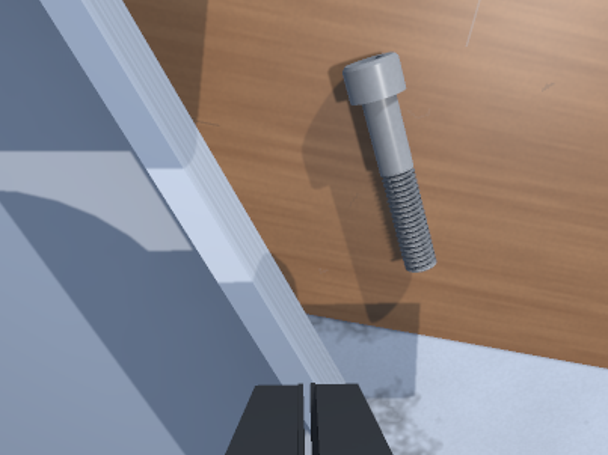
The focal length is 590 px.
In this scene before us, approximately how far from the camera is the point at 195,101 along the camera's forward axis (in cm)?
10.3

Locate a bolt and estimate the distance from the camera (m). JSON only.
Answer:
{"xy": [393, 152], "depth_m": 0.098}

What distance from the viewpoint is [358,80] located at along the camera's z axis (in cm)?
9.3

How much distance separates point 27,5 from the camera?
9.5cm

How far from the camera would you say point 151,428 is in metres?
0.121

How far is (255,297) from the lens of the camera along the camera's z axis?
9.2cm

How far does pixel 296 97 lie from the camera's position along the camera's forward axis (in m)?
0.102

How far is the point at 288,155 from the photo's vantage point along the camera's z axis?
0.106m
